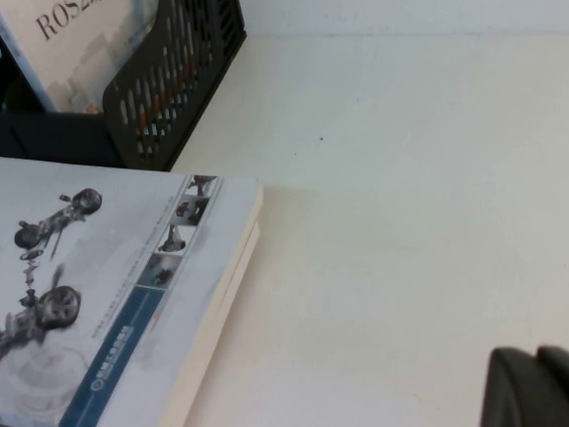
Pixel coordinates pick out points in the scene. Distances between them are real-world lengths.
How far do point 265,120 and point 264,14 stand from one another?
0.153 metres

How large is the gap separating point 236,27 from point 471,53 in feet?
0.780

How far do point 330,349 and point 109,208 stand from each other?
181 mm

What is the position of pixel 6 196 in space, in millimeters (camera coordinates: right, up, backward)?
(-203, 12, -451)

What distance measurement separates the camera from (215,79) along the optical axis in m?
0.603

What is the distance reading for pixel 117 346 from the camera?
0.347 metres

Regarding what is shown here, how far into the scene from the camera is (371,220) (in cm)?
45.0

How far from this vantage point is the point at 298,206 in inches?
18.54

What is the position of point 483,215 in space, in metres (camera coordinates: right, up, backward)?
(0.142, -0.001, -0.437)

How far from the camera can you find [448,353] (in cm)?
36.4

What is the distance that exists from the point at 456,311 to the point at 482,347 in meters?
0.029

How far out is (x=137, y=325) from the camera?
0.355m

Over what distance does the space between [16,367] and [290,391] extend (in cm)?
15.7

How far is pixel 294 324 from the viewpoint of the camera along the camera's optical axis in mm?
394

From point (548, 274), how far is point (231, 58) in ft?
1.259

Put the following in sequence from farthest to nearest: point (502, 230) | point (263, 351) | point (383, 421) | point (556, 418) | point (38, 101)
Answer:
point (38, 101) → point (502, 230) → point (263, 351) → point (383, 421) → point (556, 418)

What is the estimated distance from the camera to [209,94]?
1.941 feet

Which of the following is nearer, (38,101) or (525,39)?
(38,101)

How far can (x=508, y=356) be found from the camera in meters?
0.109

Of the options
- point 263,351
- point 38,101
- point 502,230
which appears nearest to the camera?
point 263,351

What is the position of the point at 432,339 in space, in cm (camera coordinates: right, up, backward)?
(9.1, -7.7, -37.3)
